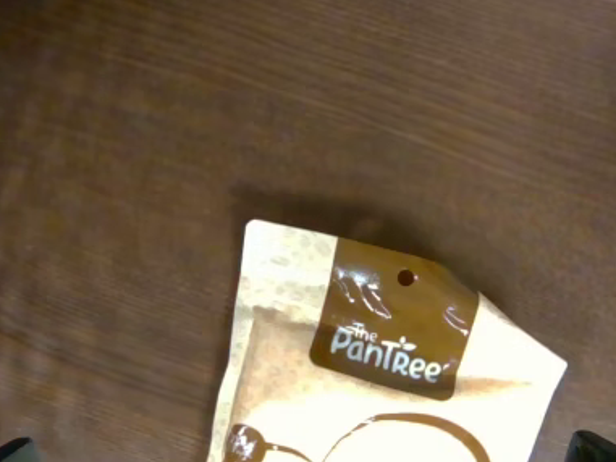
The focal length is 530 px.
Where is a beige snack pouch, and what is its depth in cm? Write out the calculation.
Pixel: (390, 383)
Opposite edges: (221, 394), (528, 457)
Size in pixels = sqrt((528 - 221)^2 + (457 - 394)^2) = 313 px
Actual size ≈ 15.0 cm
Depth = focal length * actual size / size in pixels = 530 * 15.0 / 313 = 25.4 cm
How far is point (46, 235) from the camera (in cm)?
27.7
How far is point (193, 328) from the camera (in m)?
0.273
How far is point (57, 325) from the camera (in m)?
0.275
